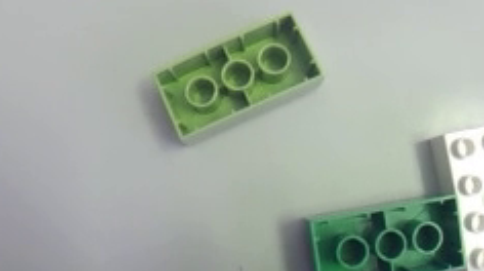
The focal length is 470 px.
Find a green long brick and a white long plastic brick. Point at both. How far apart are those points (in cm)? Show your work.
Green long brick: pixel (257, 68), depth ≈ 18.9 cm
White long plastic brick: pixel (472, 150), depth ≈ 17.9 cm
Difference in the image plane ≈ 9.6 cm
Depth difference = 18.9 − 17.9 = 1.0 cm
Distance = √(difference in the image plane² + depth difference²) = √(9.6² + 1.0²) = 9.7 cm
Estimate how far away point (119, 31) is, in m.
0.206
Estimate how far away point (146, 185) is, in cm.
20.6
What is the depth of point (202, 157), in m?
0.205
